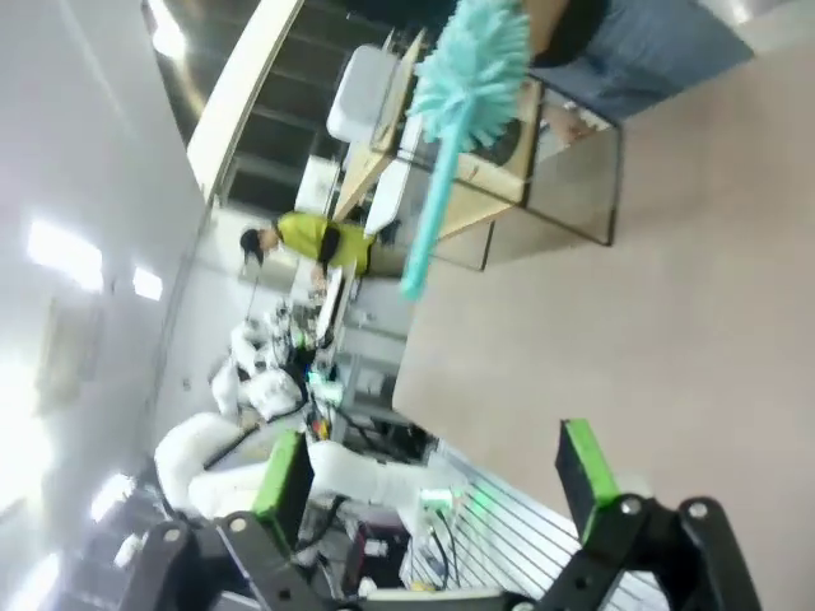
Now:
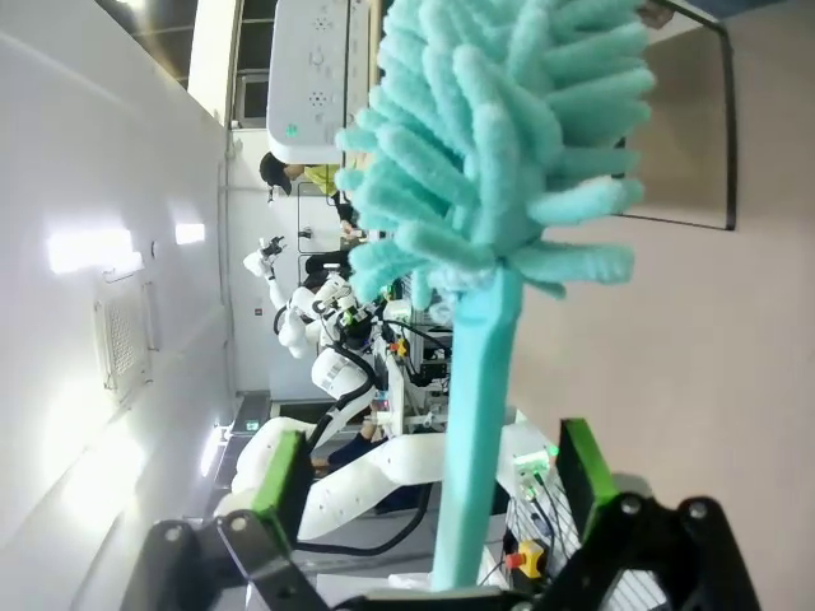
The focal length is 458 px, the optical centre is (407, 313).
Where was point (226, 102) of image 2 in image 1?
[215, 179]
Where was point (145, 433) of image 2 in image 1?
[54, 450]
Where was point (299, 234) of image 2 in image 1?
[247, 320]
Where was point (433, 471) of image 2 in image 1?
[345, 482]
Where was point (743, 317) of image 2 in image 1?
[611, 296]
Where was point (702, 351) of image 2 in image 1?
[583, 329]
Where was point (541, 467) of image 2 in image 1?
[444, 506]
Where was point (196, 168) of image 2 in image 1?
[172, 228]
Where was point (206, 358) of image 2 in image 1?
[127, 410]
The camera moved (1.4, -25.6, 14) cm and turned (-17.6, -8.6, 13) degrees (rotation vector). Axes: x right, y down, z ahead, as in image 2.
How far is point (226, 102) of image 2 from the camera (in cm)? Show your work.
Same point in image 1: (215, 179)
Lens distortion: too large to triangulate
Depth ≈ 480.0 cm
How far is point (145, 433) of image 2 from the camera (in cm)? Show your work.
Same point in image 1: (54, 450)
Lens distortion: too large to triangulate
Depth ≈ 287.7 cm
